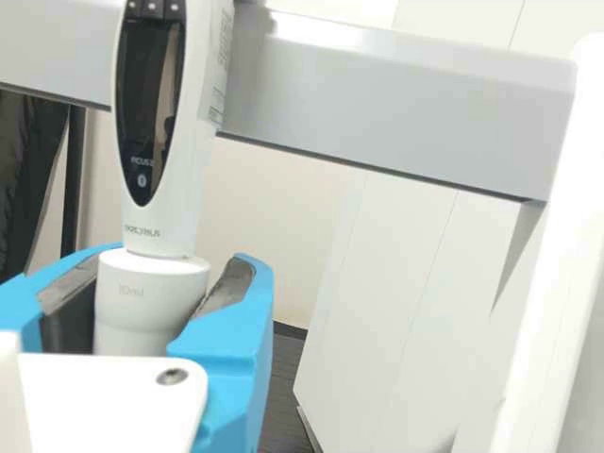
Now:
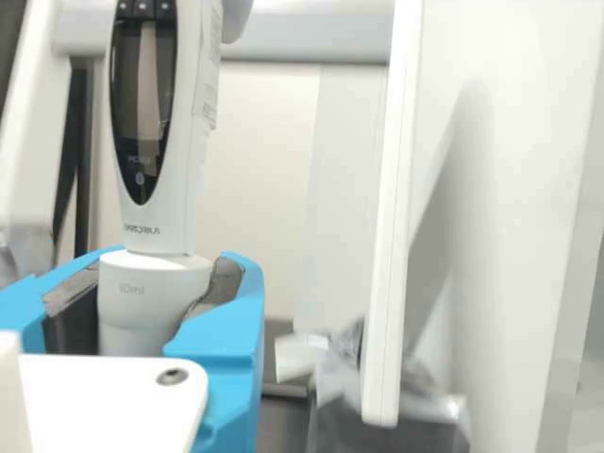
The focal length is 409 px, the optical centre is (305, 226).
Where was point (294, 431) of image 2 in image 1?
out of view
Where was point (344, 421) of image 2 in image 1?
out of view
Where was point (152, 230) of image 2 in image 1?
moved
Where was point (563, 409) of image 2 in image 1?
out of view
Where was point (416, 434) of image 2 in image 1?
out of view
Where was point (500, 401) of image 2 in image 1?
out of view
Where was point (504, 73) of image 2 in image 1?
out of view
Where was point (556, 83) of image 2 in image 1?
out of view
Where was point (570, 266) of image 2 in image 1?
out of view
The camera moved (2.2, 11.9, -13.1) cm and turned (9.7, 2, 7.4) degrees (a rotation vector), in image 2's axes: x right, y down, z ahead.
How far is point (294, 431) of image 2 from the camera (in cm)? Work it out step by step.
Match in image 1: out of view, so can't triangulate
Depth by eye ≈ 39.0 cm
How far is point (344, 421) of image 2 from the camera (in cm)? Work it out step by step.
Match in image 1: out of view, so can't triangulate
Depth by eye ≈ 24.8 cm
